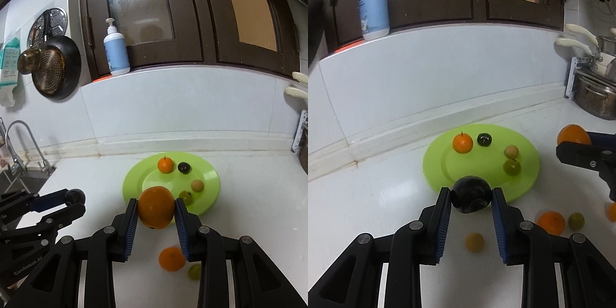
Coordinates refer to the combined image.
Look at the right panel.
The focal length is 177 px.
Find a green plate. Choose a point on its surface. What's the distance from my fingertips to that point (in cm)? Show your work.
Where the fingertips would meet: at (470, 193), depth ≈ 13.1 cm
Green plate: at (441, 158), depth ≈ 33.5 cm
Ahead = object depth − fingertip depth = 33.5 − 13.1 = 20.4 cm
Right of the fingertips ≈ -5.5 cm
Down from the fingertips ≈ -1.3 cm
Distance = √(ahead² + right² + down²) = √(20.4² + (-5.5)² + (-1.3)²) = 21.2 cm
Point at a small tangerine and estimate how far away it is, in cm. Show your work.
Pixel: (462, 143)
Edges: (455, 136), (470, 150)
Apparent size = √((470 − 455)² + (150 − 136)²) = 21 px
Actual size ≈ 4.1 cm
Depth = focal length × actual size / apparent size = 177 × 4.1 / 21 = 34.6 cm
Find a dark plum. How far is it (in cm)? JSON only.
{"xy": [471, 194], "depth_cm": 11.1}
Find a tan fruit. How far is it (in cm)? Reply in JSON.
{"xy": [511, 151], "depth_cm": 32.6}
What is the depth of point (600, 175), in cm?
9.4
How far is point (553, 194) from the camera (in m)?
0.270
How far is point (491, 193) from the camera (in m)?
0.118
